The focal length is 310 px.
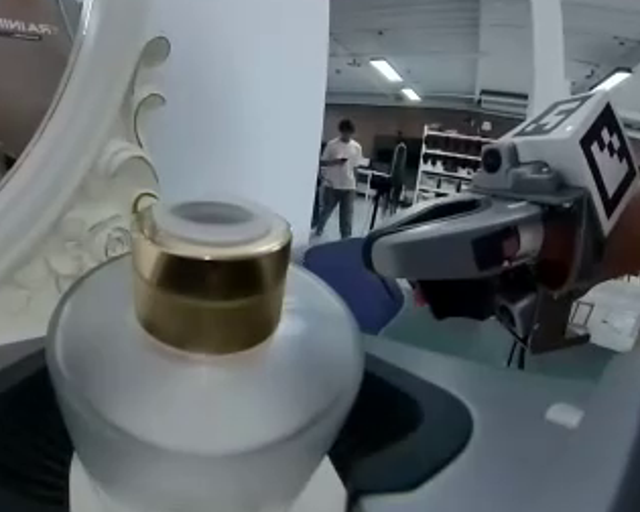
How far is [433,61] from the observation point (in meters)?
3.644

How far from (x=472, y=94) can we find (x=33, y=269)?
5.679m

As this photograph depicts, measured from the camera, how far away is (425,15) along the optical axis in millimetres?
2407

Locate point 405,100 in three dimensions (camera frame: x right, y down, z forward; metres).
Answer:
(1.468, -2.329, 4.682)

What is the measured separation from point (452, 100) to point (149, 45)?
548.1 centimetres

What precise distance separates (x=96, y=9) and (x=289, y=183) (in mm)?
538

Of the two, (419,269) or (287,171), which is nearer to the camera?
(419,269)

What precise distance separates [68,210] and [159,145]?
0.529ft

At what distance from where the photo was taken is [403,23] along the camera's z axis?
8.675 ft

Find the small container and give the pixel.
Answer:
(200,378)

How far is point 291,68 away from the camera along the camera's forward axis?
557 millimetres

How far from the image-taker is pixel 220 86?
1.277 feet

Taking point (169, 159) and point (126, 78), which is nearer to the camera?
point (126, 78)

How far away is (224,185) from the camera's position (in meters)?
0.472

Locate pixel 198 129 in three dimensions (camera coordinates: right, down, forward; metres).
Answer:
(-0.161, -0.177, 0.379)

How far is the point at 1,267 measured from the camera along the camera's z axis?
0.159m

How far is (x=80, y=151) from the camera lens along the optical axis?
0.191 m

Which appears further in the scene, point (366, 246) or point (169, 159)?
point (169, 159)
